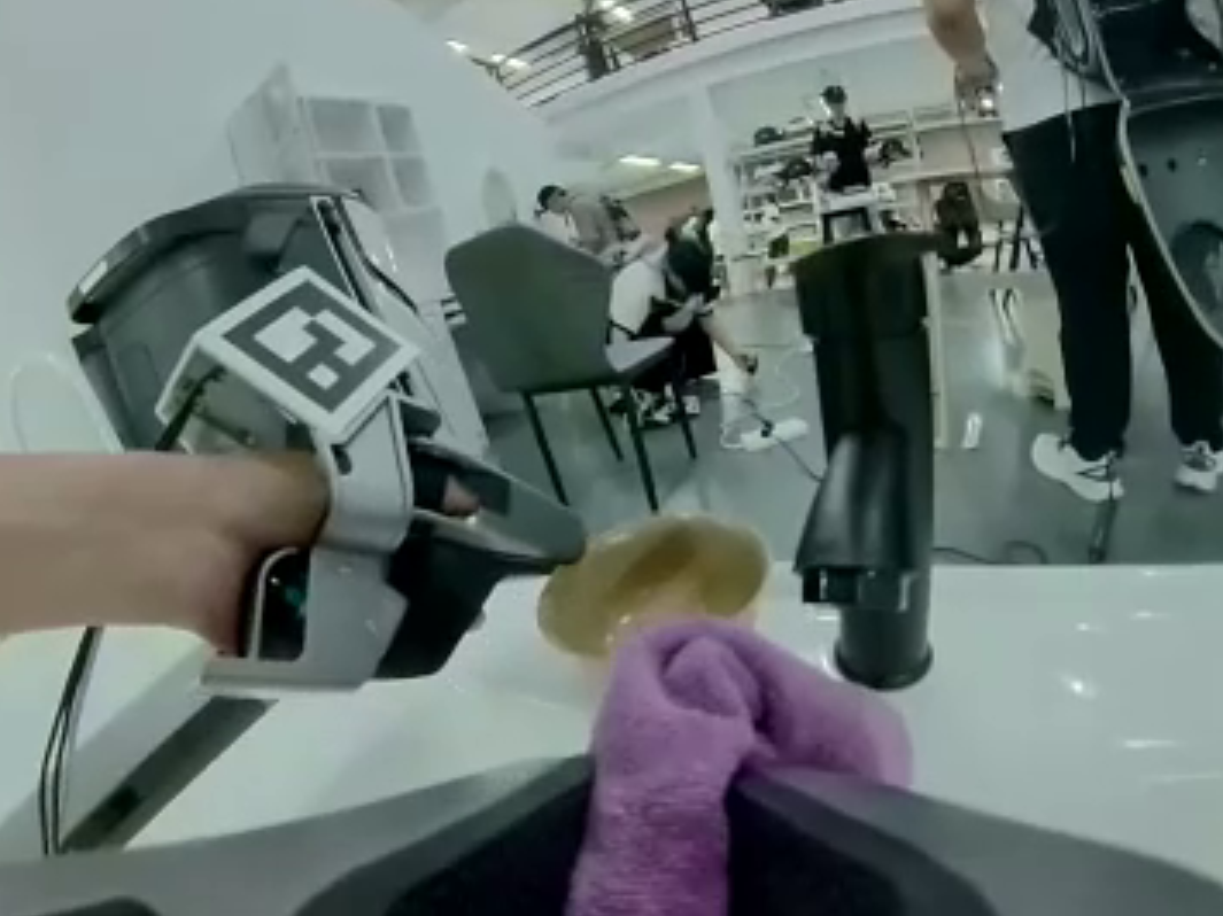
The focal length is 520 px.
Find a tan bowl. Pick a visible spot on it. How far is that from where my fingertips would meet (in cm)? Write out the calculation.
Where the fingertips would meet: pixel (619, 743), depth ~ 10.7 cm
Tan bowl: pixel (670, 566), depth ~ 28.8 cm
Ahead = object depth - fingertip depth = 28.8 - 10.7 = 18.1 cm
Right of the fingertips ~ 1.7 cm
Down from the fingertips ~ -1.5 cm
Distance = sqrt(ahead**2 + right**2 + down**2) = sqrt(18.1**2 + 1.7**2 + (-1.5)**2) = 18.2 cm
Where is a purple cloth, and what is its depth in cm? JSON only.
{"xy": [707, 704], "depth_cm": 9.7}
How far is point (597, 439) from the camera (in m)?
1.96
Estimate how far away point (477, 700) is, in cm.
25.5
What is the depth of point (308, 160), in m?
1.51
